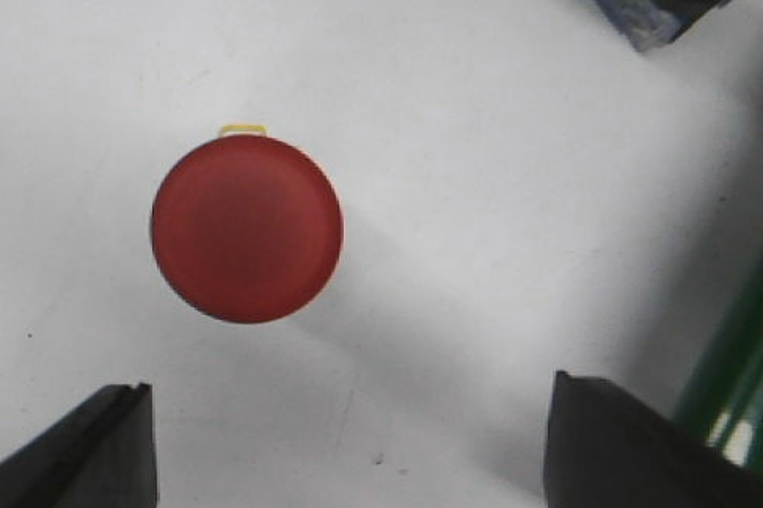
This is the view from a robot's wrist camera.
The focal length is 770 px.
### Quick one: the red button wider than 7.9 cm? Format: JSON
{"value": false}

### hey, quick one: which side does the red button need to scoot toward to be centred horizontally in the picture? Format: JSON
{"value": "right"}

